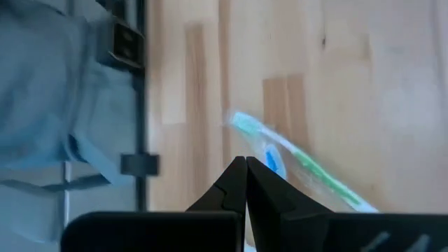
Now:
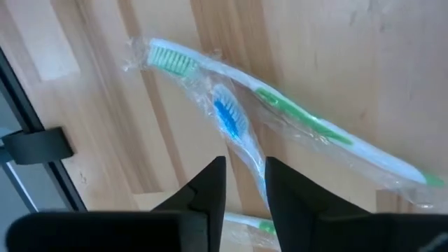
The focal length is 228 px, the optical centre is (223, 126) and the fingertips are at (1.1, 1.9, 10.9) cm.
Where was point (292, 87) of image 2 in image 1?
[320, 157]
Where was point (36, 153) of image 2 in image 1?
[135, 168]
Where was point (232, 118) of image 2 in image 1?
[275, 164]
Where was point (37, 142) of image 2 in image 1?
[140, 161]
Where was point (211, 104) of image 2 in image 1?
[263, 155]
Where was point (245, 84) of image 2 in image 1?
[287, 148]
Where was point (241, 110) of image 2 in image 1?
[281, 163]
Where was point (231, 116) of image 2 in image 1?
[275, 163]
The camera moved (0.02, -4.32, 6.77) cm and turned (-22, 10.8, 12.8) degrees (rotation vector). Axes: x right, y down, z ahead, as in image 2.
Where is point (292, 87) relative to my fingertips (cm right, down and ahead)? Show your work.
In image 1: (320, 157)
Lens distortion: small
Corrected for the turn = (320, 157) rotated by (22, -10.8, -12.8) degrees = (270, 52)
Parallax in y = 52 - 87 = -35 px
Pixels from centre = 52 - 126 = -74 px
Depth = (focal length × move down - pixels from centre × move ahead) / parallax = (228 × (-4.32) - (-74) × 6.77) / (-35) = (-984.96 - (-500.98)) / (-35) = -483.98 / (-35) = 13.8 cm
Right of the camera = (x - centre x) × depth / focal length = (292 - 223) × 13.8 / 228 = 4.2 cm
Down from the camera = (y - centre y) × depth / focal length = (87 - 126) × 13.8 / 228 = -2.4 cm
Offset = (right, down, depth) - fingertips = (4.2, -2.4, 13.8) - (1.1, 1.9, 10.9) = (3.1, -4.3, 2.9) cm
Between the fingers? no
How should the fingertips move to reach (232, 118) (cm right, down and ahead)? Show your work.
In image 1: (275, 164)
Lens distortion: small
Corrected for the turn = (275, 164) rotated by (22, -10.8, -12.8) degrees = (229, 68)
Parallax in y = 68 - 118 = -50 px
Pixels from centre = 68 - 126 = -58 px
Depth = (focal length × move down - pixels from centre × move ahead) / parallax = (228 × (-4.32) - (-58) × 6.77) / (-50) = (-984.96 - (-392.66)) / (-50) = -592.3 / (-50) = 11.8 cm
Right of the camera = (x - centre x) × depth / focal length = (232 - 223) × 11.8 / 228 = 0.5 cm
Down from the camera = (y - centre y) × depth / focal length = (118 - 126) × 11.8 / 228 = -0.4 cm
Offset = (right, down, depth) - fingertips = (0.5, -0.4, 11.8) - (1.1, 1.9, 10.9) = (-0.6, -2.3, 0.9) cm
Between the fingers? no
